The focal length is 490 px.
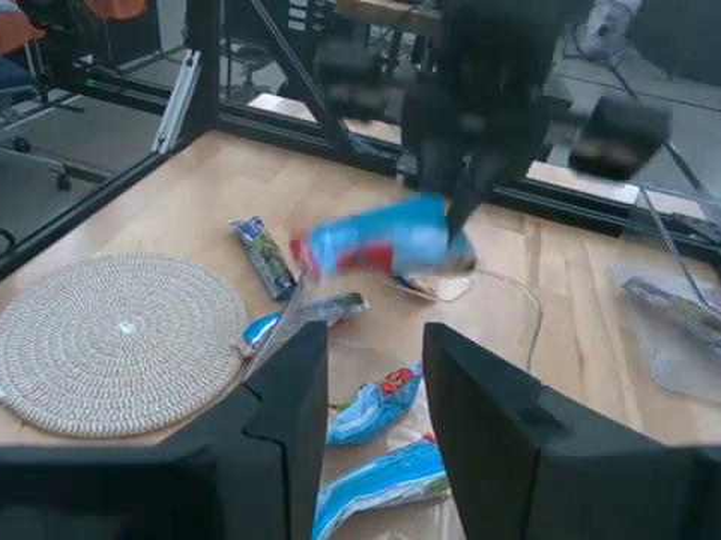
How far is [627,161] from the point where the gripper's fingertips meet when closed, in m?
0.228

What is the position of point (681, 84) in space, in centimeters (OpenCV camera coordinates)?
(270.1, -156.6, 421.0)

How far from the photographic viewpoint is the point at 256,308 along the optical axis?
44.8 centimetres

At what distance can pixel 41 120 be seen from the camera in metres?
2.348

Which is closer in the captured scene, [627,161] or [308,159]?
[627,161]

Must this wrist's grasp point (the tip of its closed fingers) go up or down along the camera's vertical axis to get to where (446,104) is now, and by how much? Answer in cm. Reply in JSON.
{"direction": "up", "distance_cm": 10.9}

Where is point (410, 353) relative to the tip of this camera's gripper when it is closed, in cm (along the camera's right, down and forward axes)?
(3.9, 5.5, 32.8)

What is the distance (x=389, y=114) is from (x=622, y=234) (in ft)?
1.542

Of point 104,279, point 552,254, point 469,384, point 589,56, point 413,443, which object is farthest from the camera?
point 589,56

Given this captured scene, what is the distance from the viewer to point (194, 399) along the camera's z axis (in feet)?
1.157

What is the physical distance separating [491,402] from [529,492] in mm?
13

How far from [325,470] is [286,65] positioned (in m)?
0.522

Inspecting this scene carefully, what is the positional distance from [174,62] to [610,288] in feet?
12.083

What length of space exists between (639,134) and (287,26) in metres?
0.570

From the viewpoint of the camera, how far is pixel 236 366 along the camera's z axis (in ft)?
1.258

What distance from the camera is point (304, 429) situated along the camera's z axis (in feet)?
0.232

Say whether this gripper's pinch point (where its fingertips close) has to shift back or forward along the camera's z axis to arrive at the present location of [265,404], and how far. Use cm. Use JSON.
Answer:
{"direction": "back", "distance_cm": 4.2}

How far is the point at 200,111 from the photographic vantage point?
708 mm

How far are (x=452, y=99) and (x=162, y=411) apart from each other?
0.927 feet

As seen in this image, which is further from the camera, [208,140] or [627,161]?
[208,140]

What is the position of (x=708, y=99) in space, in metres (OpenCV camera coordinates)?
(2.837, -1.394, 4.088)

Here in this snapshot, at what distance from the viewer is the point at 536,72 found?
26.5 cm

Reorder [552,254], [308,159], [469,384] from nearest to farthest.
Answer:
[469,384]
[552,254]
[308,159]

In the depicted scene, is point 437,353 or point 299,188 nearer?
point 437,353

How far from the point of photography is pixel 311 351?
8.8cm

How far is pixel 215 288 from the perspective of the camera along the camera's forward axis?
0.450 m

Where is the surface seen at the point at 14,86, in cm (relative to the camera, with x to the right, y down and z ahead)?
(-129.3, -68.8, 173.9)
